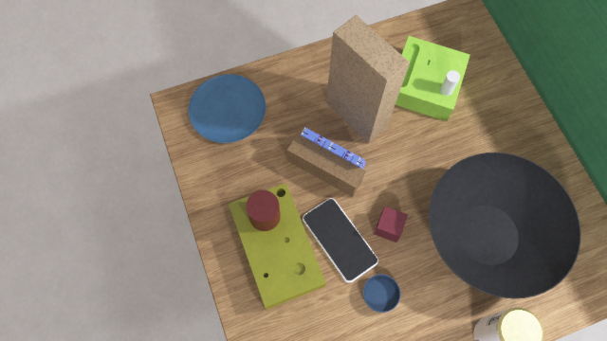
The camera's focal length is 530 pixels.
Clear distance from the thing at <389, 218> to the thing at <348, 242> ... 21 millimeters
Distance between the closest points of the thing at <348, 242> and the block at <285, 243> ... 6 millimeters
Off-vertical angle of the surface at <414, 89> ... 90 degrees
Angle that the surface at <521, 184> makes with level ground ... 49 degrees
